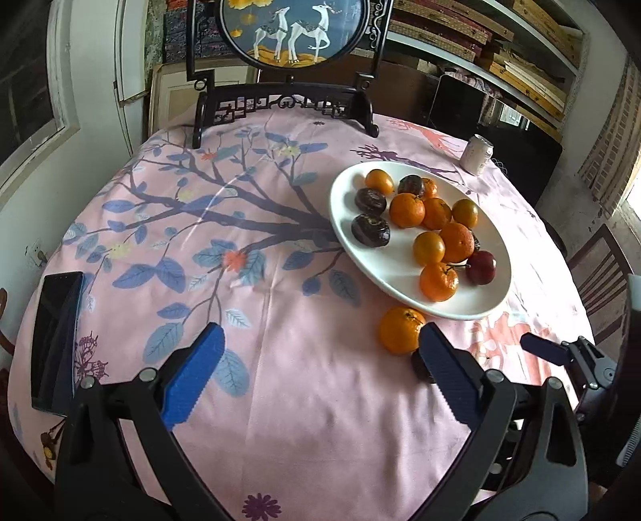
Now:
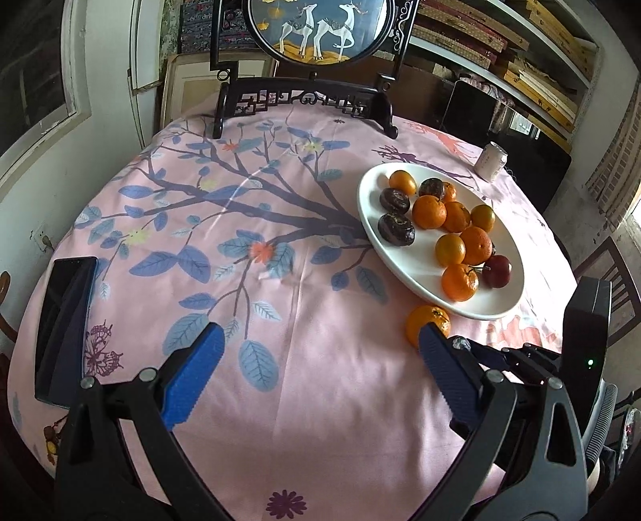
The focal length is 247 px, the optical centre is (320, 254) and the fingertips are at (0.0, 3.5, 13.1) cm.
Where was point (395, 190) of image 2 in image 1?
[370, 190]
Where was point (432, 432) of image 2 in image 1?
[411, 438]
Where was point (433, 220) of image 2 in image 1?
[410, 218]
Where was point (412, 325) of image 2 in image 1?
[385, 329]
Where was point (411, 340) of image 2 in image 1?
[385, 344]
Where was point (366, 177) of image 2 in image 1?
[340, 178]
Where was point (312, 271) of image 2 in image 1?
[283, 277]
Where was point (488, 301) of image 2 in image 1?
[472, 299]
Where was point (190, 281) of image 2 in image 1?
[167, 292]
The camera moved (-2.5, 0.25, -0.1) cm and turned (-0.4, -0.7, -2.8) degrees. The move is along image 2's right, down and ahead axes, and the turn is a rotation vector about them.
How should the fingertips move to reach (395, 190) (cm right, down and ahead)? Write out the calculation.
Match in image 1: (370, 190)
Lens distortion: too large to triangulate
Depth by eye ≈ 29.8 cm
Right of the camera ≈ 9.5 cm
Down from the camera ≈ -8.2 cm
Offset = (right, down, depth) − fingertips = (9.5, -8.2, 29.8) − (0.0, 3.5, 13.1) = (9.5, -11.7, 16.7) cm
Between the fingers? no
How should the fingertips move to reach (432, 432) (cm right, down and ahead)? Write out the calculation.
Match in image 1: (411, 438)
Lens distortion: too large to triangulate
Depth by eye ≈ 14.9 cm
Right of the camera ≈ 9.3 cm
Down from the camera ≈ 14.8 cm
Offset = (right, down, depth) − fingertips = (9.3, 14.8, 14.9) − (0.0, 3.5, 13.1) = (9.3, 11.3, 1.8) cm
Between the fingers? no
